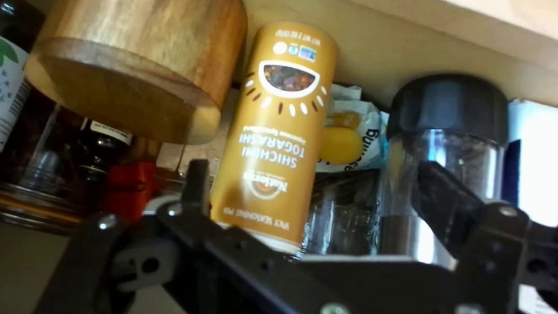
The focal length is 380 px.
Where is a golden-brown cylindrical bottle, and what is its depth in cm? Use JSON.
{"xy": [276, 126], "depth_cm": 18.2}
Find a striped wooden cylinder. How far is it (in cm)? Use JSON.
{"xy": [142, 32], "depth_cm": 15.6}
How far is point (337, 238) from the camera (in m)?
0.322
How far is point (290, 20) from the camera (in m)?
0.194
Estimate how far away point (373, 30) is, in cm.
18.3
